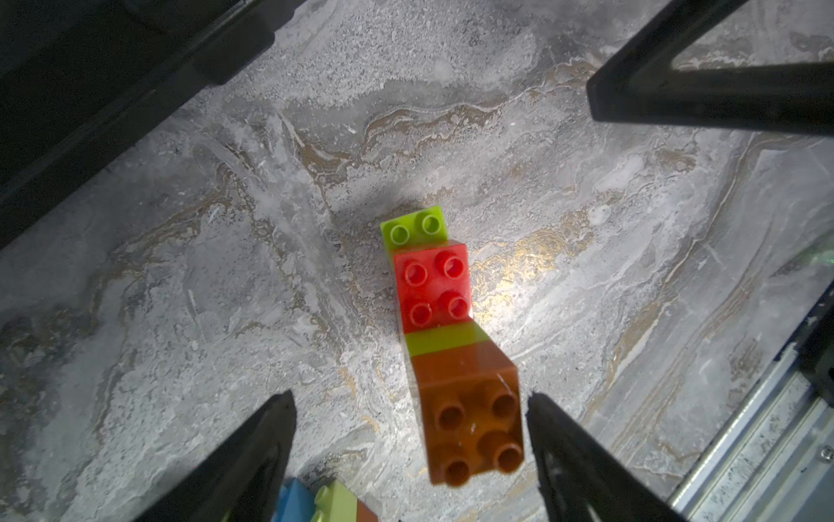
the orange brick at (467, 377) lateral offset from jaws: right by 1.7 cm
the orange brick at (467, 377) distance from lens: 8.6 cm
